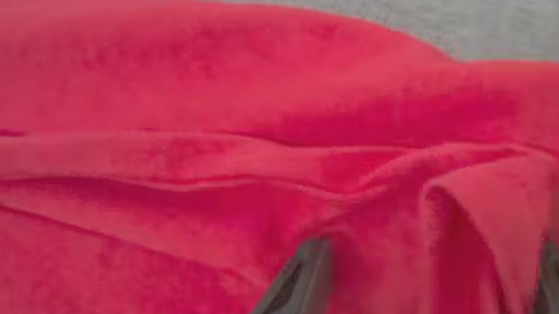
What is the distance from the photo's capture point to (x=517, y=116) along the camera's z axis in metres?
0.096

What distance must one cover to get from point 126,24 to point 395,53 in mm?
71

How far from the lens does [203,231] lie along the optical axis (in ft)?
0.415

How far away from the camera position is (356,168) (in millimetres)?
109

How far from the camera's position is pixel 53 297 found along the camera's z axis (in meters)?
0.143

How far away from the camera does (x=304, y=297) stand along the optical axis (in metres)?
0.090

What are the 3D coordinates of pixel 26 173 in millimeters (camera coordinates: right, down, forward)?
(-62, 4, 147)

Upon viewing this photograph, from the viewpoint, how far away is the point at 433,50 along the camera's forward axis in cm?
11.2

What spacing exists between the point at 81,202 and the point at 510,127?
0.109 m

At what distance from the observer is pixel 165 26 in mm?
139

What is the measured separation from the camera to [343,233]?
108 mm

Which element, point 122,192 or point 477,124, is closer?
point 477,124

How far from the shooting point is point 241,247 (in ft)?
0.394

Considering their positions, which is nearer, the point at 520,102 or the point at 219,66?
the point at 520,102

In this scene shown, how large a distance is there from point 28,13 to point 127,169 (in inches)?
2.36

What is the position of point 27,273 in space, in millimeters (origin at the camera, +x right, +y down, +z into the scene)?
(-63, 30, 149)

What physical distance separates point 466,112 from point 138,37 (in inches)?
3.40

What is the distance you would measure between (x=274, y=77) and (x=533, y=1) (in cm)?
6.5

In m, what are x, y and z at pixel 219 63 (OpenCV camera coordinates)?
(-0.014, -0.023, 0.135)
